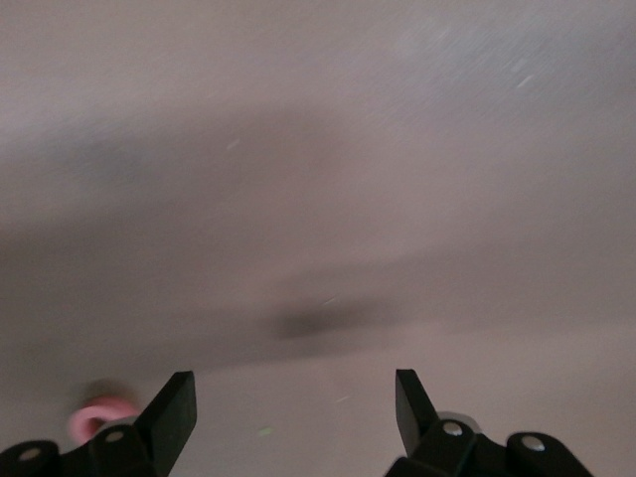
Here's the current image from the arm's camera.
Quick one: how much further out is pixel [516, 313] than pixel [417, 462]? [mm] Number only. 113
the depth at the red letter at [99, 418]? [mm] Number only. 215
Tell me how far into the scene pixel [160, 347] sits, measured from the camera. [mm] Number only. 202
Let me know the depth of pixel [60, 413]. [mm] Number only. 215
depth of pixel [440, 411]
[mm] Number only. 218
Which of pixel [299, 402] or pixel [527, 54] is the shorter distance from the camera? pixel [527, 54]
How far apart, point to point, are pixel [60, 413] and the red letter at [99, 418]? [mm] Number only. 23
